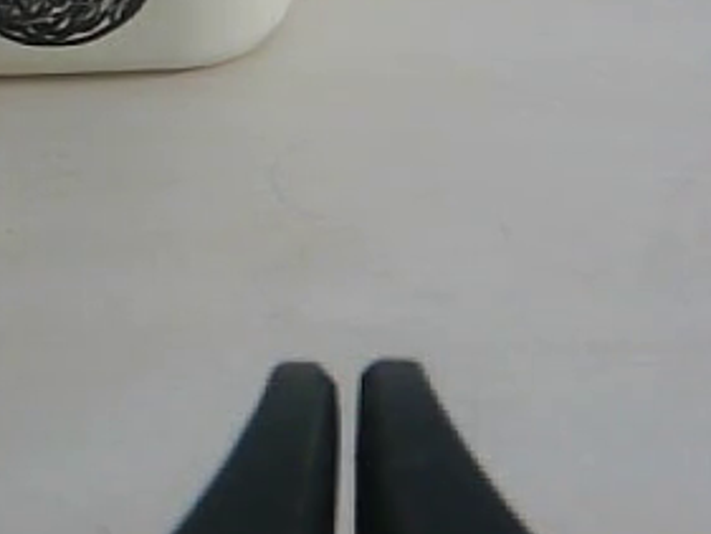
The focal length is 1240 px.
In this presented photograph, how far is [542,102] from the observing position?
0.47 m

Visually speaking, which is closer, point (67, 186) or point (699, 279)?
point (699, 279)

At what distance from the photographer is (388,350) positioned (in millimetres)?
372

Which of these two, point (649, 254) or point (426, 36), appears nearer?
point (649, 254)

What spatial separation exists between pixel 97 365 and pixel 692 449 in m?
0.17

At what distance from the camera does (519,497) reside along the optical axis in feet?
1.09

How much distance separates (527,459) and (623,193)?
12.1 centimetres

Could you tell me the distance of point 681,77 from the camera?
47.7 centimetres

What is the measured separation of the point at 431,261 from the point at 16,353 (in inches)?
5.09

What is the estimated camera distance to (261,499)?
0.09 m

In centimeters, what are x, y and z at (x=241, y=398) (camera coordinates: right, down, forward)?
(-3.2, 3.7, 35.9)

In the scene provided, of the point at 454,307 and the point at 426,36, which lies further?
the point at 426,36

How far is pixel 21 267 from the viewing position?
401mm

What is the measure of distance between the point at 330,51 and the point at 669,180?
14.6 centimetres

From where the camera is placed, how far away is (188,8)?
457mm

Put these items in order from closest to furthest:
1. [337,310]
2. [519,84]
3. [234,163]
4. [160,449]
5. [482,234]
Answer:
[160,449] → [337,310] → [482,234] → [234,163] → [519,84]

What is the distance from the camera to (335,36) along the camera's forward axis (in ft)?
1.64

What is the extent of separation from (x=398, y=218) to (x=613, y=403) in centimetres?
9.9

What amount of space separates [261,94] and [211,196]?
2.44 inches

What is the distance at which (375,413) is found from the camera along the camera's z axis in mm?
107

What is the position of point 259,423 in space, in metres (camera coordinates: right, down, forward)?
(-0.008, 0.013, 0.104)

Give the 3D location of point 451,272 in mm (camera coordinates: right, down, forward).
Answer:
(30, 1, 397)

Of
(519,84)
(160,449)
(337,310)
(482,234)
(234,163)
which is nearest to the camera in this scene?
(160,449)
